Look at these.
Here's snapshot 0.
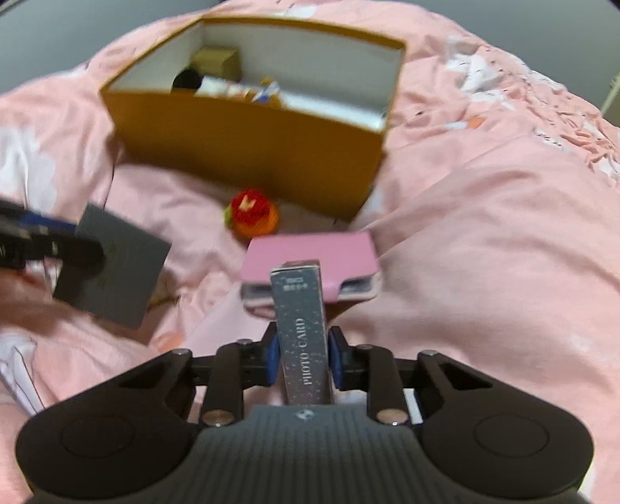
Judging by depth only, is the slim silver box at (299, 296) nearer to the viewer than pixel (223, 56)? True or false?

True.

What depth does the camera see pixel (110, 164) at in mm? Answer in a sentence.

Looking through the camera, pixel (110, 164) is about 277 millimeters away.

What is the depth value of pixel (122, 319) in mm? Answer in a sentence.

Judging by eye, pixel (122, 319) is 179 millimeters from the camera.

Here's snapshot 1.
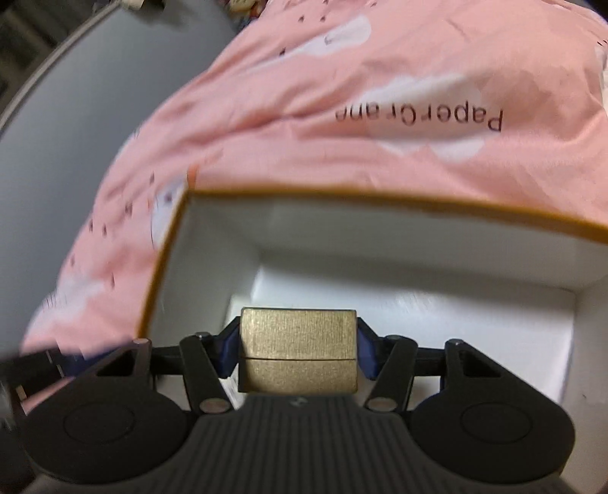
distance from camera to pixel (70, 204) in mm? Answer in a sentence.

Relative to the camera, pixel (70, 204) sits at a depth of 899 millimeters.

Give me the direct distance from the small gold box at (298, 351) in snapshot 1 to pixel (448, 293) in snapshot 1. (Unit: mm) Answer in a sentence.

In the real scene, the small gold box at (298, 351) in snapshot 1 and pixel (448, 293) in snapshot 1 are separated by 142 millimeters, point to point.

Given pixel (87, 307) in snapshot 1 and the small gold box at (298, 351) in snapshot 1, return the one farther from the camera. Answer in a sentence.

In terms of distance to the camera, between pixel (87, 307) in snapshot 1 and the small gold box at (298, 351) in snapshot 1 the larger belongs to pixel (87, 307) in snapshot 1.

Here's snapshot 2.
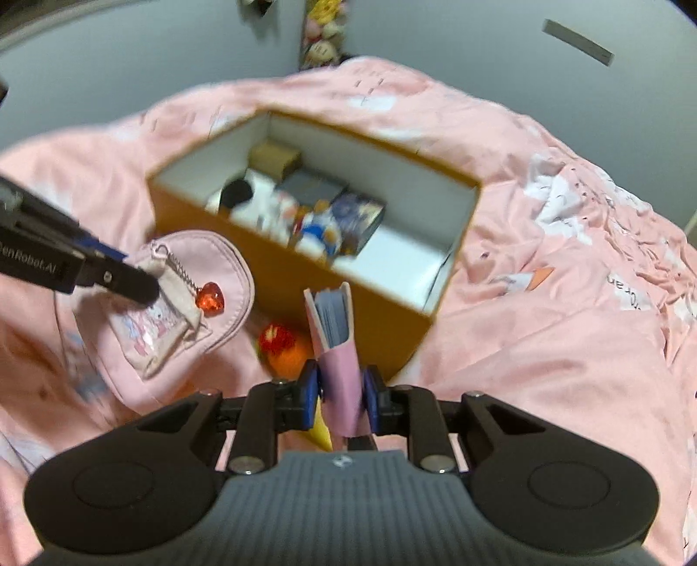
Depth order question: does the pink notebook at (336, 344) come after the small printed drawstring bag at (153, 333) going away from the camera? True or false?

False.

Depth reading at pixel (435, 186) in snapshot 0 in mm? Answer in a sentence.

The z-distance from the camera to pixel (435, 186) in snapshot 0 is 228 millimeters.

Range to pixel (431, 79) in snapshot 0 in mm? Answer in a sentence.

Seen from the camera, pixel (431, 79) in snapshot 0 lies at a depth of 396 millimeters.

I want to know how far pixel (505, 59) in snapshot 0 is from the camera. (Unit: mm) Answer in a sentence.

Pixel (505, 59) in snapshot 0 appears at a camera distance of 626 millimeters.

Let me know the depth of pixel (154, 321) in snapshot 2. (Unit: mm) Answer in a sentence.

Relative to the camera, pixel (154, 321) in snapshot 2 sits at a depth of 166 millimeters.

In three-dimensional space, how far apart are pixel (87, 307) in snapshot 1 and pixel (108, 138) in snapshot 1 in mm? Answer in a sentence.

The Euclidean distance from pixel (87, 307) in snapshot 1 to pixel (108, 138) in snapshot 1 measures 1127 millimeters.

